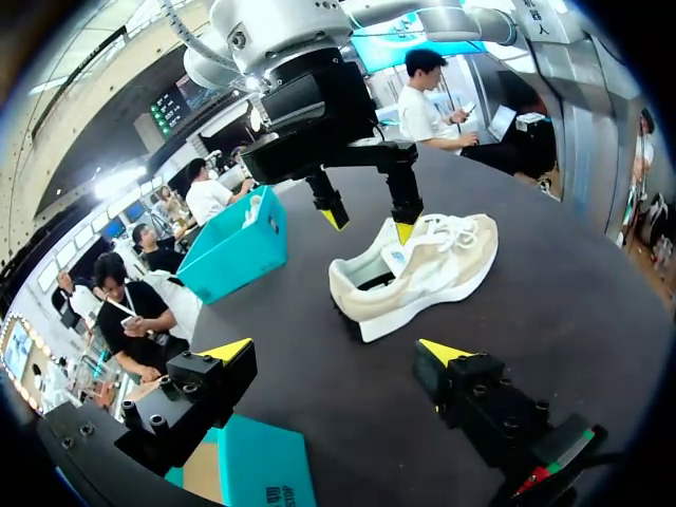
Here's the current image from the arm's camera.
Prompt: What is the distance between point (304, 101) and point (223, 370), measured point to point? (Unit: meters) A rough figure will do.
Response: Measured in 3D, the distance from point (304, 101) to point (223, 370) is 0.16 m.

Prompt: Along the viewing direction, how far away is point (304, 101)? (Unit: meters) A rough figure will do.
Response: The range from the camera to point (304, 101) is 0.13 m.

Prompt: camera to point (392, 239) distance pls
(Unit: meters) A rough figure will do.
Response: The distance from the camera to point (392, 239) is 0.31 m.

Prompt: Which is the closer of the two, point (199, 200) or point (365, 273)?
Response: Weighing point (199, 200) against point (365, 273) for camera distance, the nearer is point (365, 273).

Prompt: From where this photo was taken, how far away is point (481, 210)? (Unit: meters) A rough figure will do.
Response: Measured from the camera, point (481, 210) is 0.40 m away.

